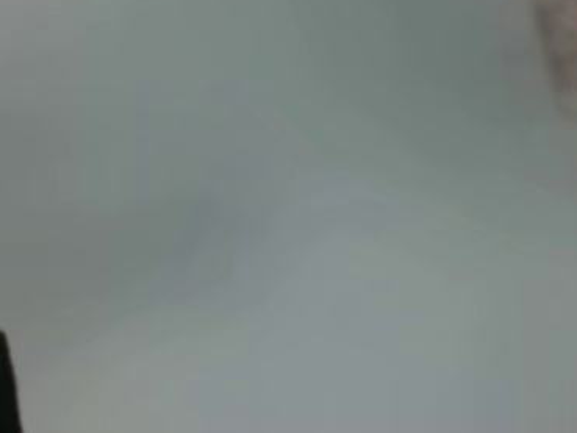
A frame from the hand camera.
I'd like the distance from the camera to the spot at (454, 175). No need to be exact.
0.44 m
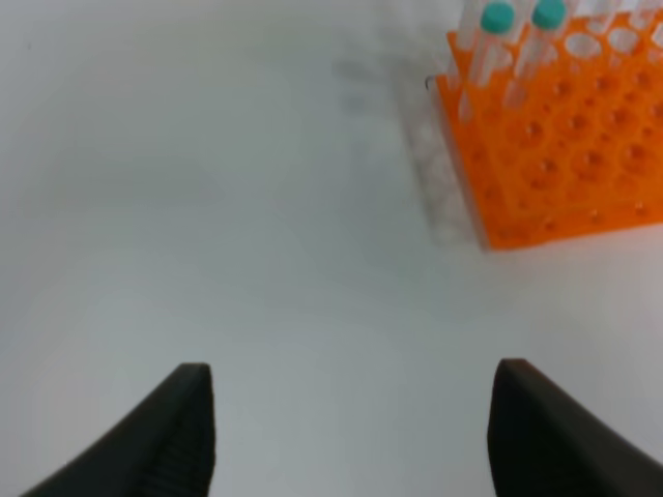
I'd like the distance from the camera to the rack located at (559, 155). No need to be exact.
0.44 m
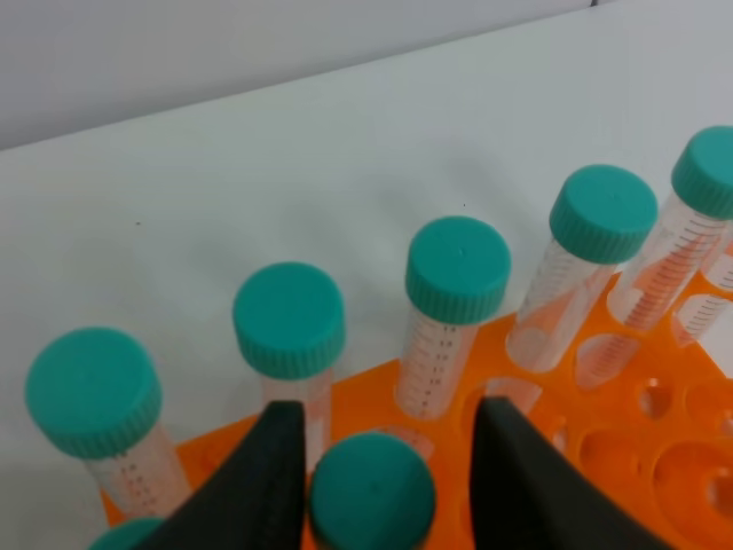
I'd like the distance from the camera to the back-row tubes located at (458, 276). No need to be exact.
0.13 m
